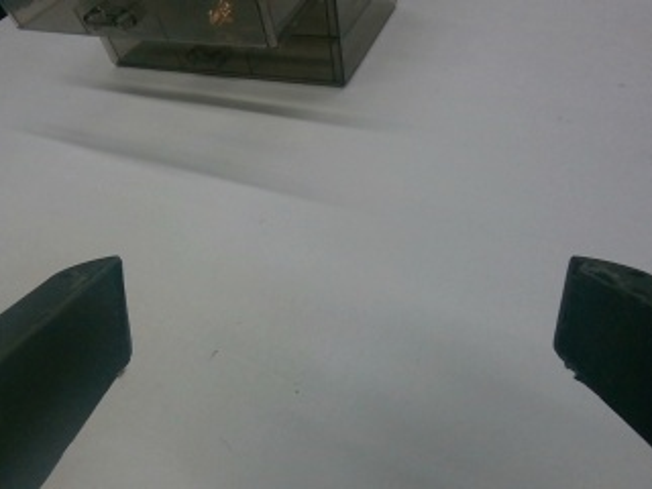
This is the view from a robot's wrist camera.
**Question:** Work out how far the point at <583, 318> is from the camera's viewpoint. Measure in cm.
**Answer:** The depth is 8.4 cm.

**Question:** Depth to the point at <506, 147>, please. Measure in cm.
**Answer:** Depth: 26.7 cm.

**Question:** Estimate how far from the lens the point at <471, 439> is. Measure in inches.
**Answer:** I'd estimate 6.7 in.

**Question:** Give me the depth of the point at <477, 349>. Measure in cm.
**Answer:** 19.1 cm.

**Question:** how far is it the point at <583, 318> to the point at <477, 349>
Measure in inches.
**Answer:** Straight line: 4.4 in.

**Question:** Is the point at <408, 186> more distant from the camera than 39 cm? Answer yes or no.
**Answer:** No

